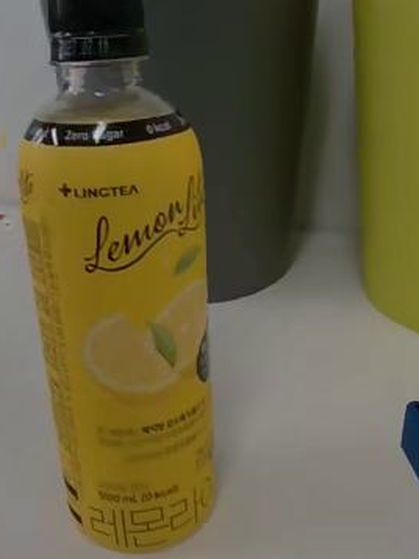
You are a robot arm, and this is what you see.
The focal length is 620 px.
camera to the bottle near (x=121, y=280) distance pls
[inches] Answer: Approx. 7.5 in
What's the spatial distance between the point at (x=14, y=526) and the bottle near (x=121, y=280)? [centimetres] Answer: Approx. 13.4 cm
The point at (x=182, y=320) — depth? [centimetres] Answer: Approx. 20.5 cm
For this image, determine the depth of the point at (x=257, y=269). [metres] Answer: Approx. 0.447 m
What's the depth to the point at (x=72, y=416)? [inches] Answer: Approx. 8.6 in
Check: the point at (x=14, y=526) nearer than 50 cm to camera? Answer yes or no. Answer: Yes
